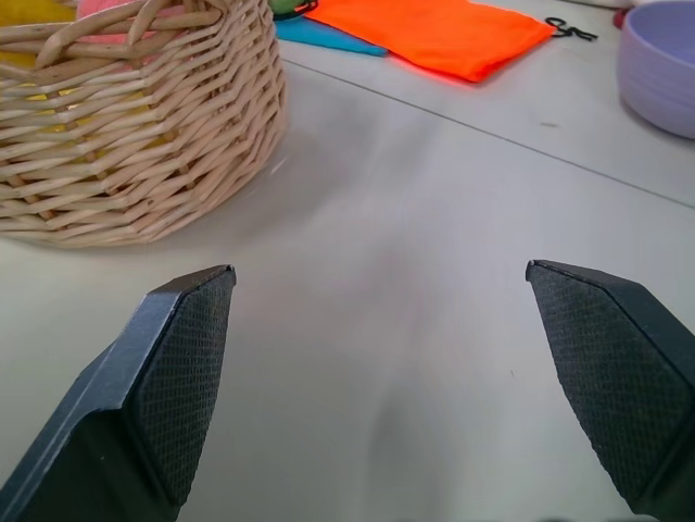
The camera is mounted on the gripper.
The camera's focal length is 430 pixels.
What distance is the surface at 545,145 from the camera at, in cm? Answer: It's about 28.0cm away.
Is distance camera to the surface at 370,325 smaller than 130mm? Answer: no
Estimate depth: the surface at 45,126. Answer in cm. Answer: Estimated at 15.5cm.
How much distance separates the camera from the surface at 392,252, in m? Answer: Roughly 0.210m from the viewpoint.
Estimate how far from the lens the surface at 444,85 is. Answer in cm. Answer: Its depth is about 33.0cm.
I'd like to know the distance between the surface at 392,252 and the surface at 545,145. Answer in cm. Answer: 14.8cm or so.
